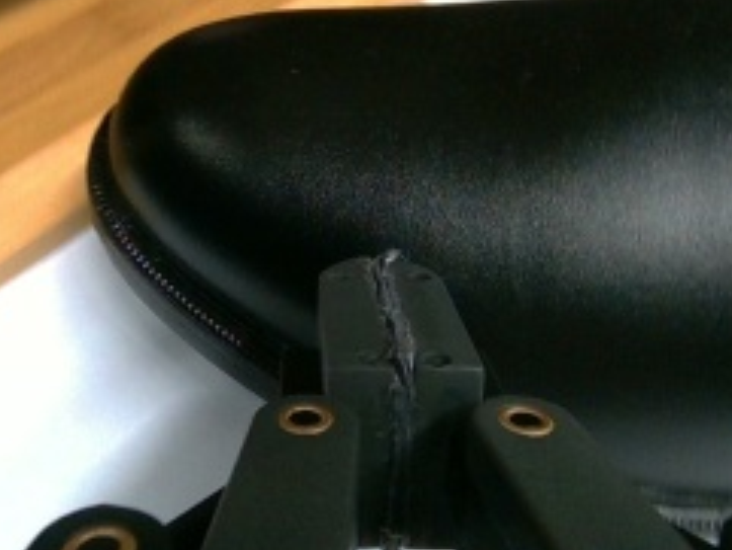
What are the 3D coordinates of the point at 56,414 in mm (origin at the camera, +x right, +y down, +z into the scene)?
(-67, 30, 137)

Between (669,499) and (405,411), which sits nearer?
(405,411)

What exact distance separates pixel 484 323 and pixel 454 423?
32 mm

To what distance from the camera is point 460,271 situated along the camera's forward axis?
0.11m

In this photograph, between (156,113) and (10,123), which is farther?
(10,123)

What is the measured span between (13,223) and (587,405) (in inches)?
4.99

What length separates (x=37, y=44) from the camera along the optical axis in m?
0.18

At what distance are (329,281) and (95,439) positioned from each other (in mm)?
74

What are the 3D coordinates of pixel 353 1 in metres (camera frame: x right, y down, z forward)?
(-0.004, -0.083, 0.199)

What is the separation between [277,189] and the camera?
0.355ft

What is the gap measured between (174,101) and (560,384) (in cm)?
8.3

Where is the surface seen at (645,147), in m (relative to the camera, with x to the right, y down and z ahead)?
(0.046, -0.021, 0.111)

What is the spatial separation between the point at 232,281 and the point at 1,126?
9.7cm

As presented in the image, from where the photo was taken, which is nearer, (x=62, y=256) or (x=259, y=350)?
(x=259, y=350)

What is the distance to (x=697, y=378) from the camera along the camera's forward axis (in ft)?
0.36

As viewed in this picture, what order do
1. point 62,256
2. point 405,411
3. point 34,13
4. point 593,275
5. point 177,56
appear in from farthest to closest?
point 34,13, point 62,256, point 177,56, point 593,275, point 405,411

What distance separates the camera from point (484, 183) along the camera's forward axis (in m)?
0.11

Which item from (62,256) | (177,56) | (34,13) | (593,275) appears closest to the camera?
(593,275)

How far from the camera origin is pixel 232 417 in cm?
14.2

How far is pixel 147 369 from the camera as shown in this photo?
0.474 feet

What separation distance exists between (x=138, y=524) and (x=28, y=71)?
0.16m

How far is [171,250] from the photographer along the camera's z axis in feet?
0.39

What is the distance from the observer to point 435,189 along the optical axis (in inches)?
4.26
